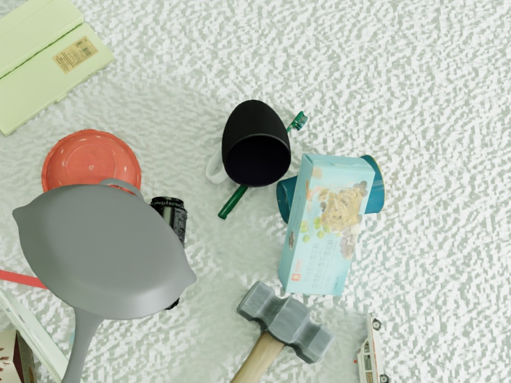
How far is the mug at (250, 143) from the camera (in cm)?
82.1
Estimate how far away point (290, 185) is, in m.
0.785
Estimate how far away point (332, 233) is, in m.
0.751
